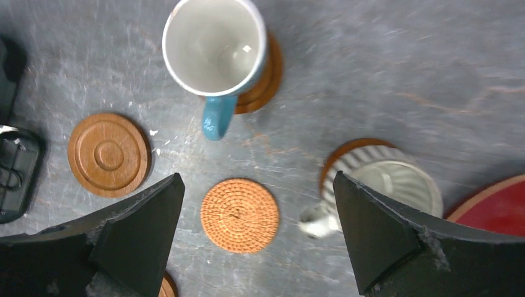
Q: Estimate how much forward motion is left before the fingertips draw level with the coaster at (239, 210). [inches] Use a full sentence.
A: The coaster at (239, 210) lies ahead of the gripper tips, along the gripper axis, by 2.7 in.
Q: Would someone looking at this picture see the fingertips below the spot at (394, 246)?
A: No.
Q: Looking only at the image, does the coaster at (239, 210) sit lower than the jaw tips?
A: Yes.
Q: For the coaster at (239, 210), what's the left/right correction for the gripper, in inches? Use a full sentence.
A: The TCP must translate sideways to align with the coaster at (239, 210), by 1.0 in left.
